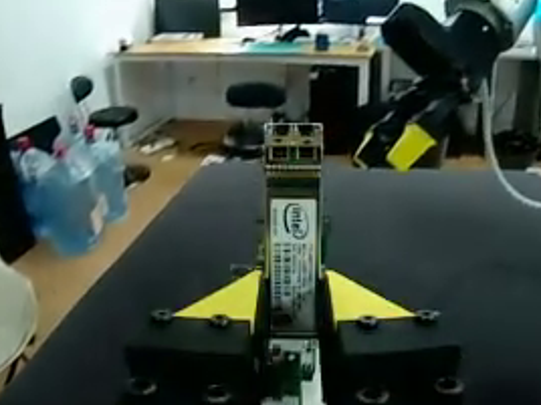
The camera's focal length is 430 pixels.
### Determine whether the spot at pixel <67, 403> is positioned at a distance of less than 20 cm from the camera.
nope

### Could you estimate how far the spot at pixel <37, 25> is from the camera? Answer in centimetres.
205 cm

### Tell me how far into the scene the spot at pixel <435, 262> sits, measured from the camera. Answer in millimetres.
540 mm

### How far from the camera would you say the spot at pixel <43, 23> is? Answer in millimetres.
2090 mm

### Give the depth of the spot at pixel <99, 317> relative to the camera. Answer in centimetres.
47 cm

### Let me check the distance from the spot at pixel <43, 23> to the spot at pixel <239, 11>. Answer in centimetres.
139 cm

